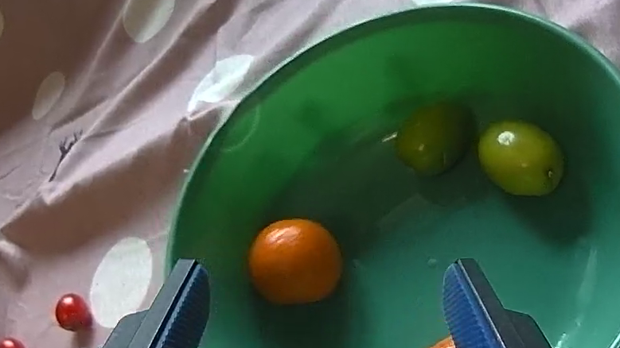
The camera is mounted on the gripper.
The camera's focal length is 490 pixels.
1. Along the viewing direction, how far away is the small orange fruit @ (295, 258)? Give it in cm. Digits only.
23
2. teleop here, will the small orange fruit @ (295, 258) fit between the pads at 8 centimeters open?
Yep
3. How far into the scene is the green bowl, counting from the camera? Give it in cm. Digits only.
19
